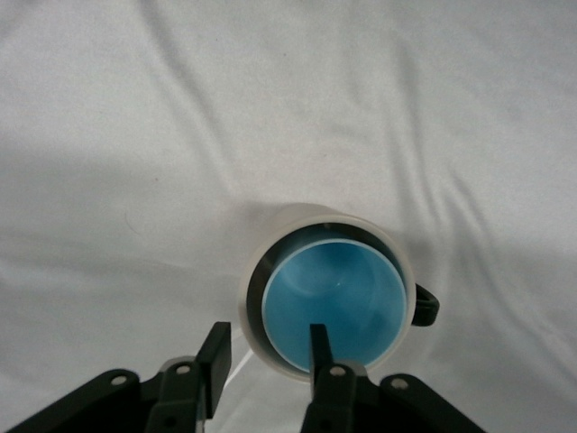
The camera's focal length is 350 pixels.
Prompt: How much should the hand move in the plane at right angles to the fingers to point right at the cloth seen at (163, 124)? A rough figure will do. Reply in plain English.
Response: You'd go 8 cm to the left and 12 cm up.

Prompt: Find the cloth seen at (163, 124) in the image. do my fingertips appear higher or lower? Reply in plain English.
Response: In the image, the fingertips appear lower than the cloth seen at (163, 124).

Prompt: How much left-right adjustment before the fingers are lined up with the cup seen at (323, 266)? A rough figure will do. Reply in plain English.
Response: Approximately 3 cm to the right.

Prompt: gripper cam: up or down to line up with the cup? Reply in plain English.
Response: Go up.

